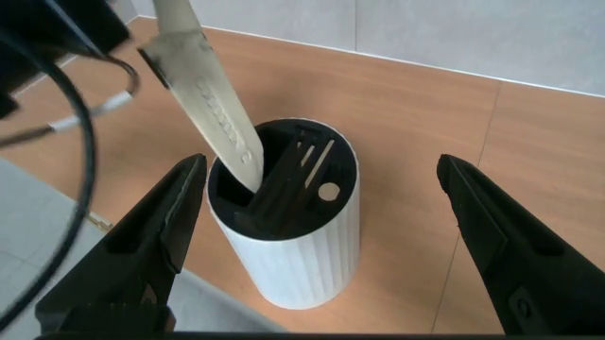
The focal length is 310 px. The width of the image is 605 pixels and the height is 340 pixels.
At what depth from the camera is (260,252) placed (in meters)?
0.29

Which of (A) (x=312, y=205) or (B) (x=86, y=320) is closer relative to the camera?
(B) (x=86, y=320)

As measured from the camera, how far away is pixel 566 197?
1.550ft

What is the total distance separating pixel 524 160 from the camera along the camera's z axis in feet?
1.73

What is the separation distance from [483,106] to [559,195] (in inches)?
8.20

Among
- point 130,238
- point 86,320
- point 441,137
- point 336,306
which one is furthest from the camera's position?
point 441,137

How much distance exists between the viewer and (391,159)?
0.56 m

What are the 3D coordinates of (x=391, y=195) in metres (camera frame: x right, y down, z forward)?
(0.148, 0.041, 0.510)

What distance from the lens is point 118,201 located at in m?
0.58

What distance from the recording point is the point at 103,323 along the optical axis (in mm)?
61

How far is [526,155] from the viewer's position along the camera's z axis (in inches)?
20.89

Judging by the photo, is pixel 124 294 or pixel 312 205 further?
pixel 312 205

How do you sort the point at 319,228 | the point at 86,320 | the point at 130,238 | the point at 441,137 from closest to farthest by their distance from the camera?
the point at 86,320 → the point at 130,238 → the point at 319,228 → the point at 441,137

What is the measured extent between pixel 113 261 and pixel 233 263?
0.41 meters

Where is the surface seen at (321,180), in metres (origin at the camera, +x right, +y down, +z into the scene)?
(0.020, 0.010, 0.301)

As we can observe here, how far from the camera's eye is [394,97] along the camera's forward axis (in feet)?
2.15

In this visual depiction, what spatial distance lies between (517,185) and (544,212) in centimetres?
5.6

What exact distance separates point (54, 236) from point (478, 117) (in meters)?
1.28

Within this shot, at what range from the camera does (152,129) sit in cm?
70.8

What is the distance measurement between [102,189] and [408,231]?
0.57 m

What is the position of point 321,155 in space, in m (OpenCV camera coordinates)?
(0.020, -0.015, 0.315)

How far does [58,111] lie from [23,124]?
0.304 feet

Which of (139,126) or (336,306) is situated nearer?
(336,306)
